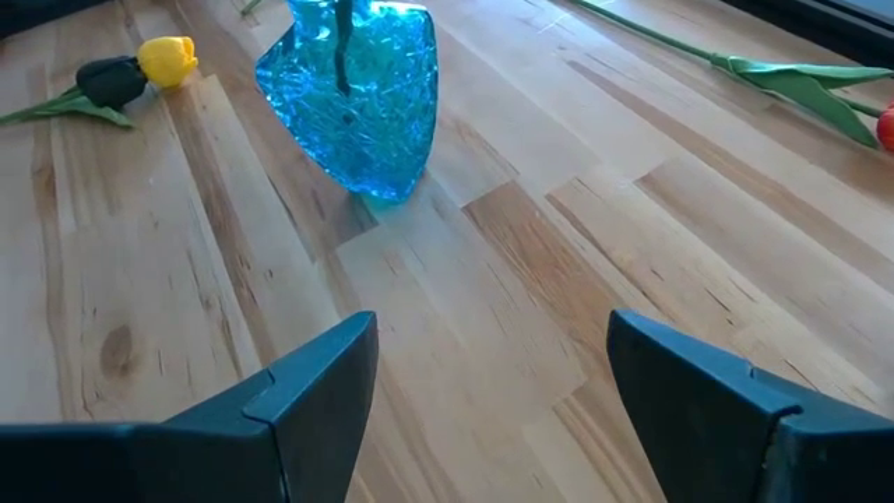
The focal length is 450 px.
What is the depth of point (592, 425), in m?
0.192
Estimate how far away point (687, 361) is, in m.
0.076
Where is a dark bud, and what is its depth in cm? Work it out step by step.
Pixel: (112, 83)
Opposite edges: (87, 96), (138, 64)
Apparent size = √((138 - 87)² + (96 - 64)²) = 60 px
Physical size ≈ 4.4 cm
Depth = focal length × physical size / apparent size = 450 × 4.4 / 60 = 33.0 cm
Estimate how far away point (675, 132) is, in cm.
28.0
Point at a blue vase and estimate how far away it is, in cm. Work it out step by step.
Pixel: (356, 90)
Opposite edges: (268, 102), (436, 102)
Apparent size = 436 - 268 = 168 px
Physical size ≈ 8.2 cm
Depth = focal length × physical size / apparent size = 450 × 8.2 / 168 = 22.0 cm
